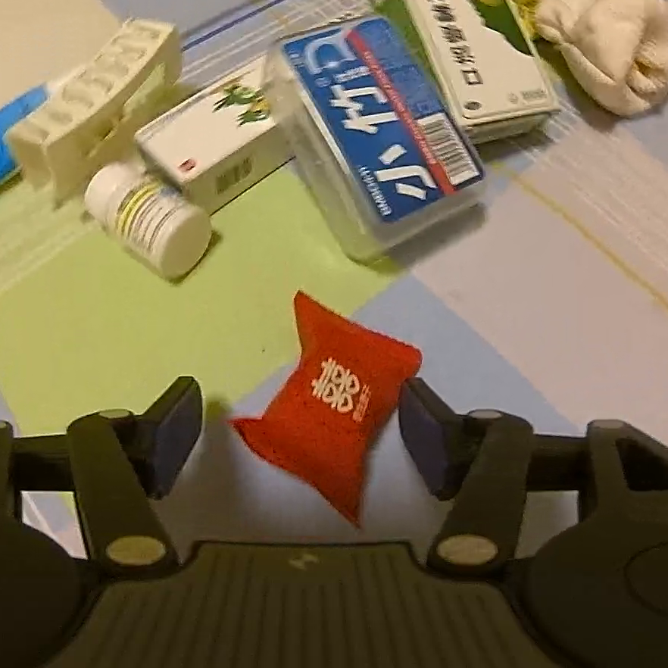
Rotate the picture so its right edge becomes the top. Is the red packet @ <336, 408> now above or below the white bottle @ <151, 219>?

above

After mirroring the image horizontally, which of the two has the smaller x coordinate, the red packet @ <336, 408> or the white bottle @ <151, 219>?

the red packet

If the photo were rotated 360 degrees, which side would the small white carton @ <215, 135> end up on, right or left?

left

